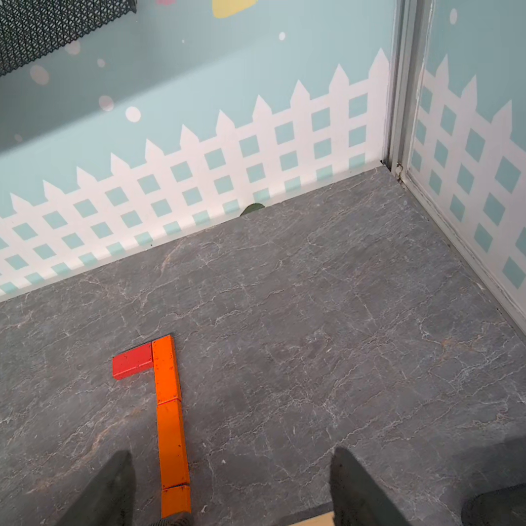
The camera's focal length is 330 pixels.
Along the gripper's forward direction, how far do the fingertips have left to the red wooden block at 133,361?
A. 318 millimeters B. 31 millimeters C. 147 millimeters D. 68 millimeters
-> A. 318 millimeters
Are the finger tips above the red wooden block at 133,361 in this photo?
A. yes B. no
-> B. no
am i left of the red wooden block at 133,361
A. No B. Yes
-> A. No
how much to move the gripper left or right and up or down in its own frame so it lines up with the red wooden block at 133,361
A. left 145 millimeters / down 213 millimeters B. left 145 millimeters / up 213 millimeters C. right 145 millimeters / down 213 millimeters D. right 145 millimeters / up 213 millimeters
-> A. left 145 millimeters / down 213 millimeters
